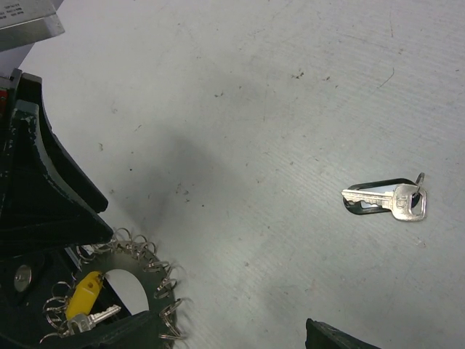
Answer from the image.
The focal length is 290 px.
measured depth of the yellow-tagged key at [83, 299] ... 255 mm
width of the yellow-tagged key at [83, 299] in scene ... 21 mm
